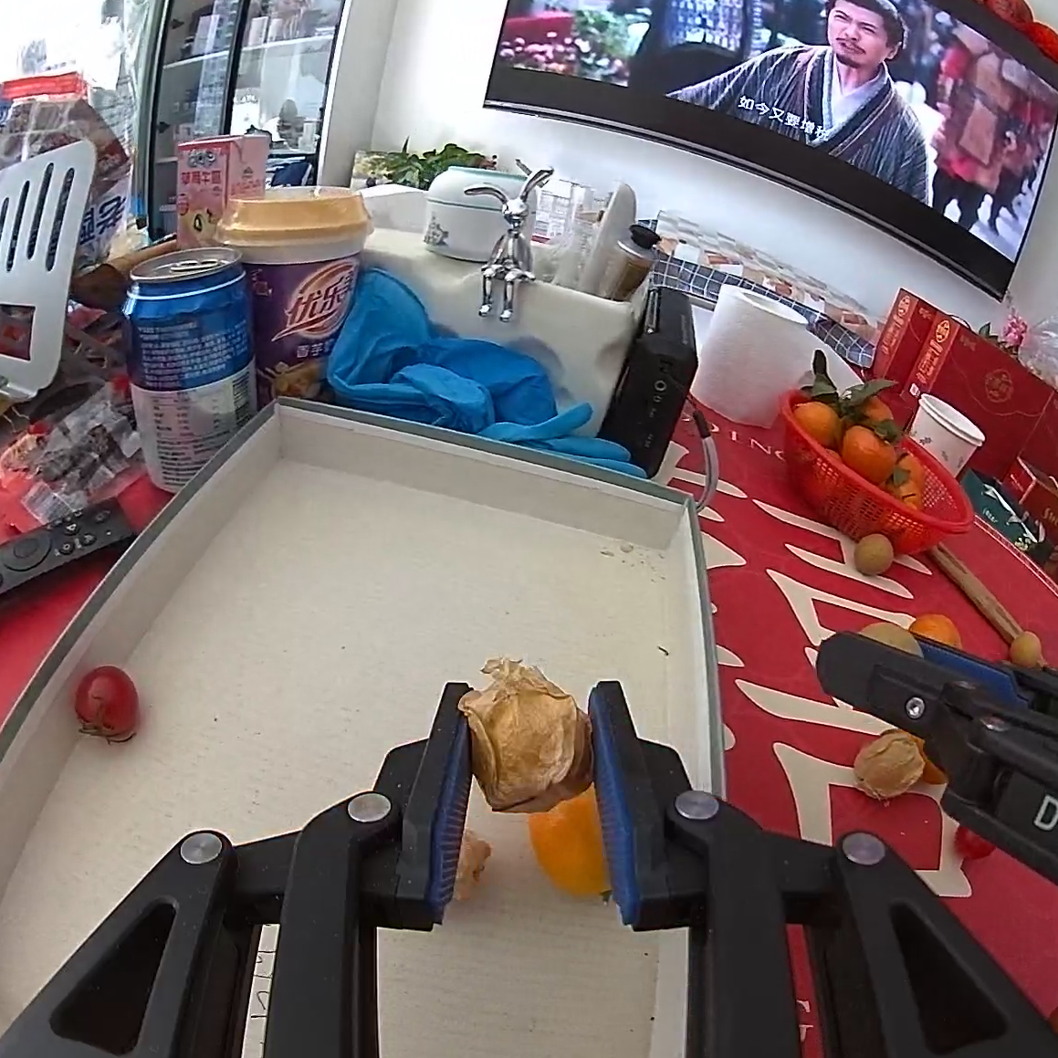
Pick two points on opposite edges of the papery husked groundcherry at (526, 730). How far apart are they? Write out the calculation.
Actual size ~ 3.3 cm
Endpoints: (510, 657), (546, 812)
Apparent size = sqrt((546 - 510)**2 + (812 - 657)**2) = 159 px
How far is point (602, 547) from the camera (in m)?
0.267
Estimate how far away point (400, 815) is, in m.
0.078
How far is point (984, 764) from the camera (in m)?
0.070
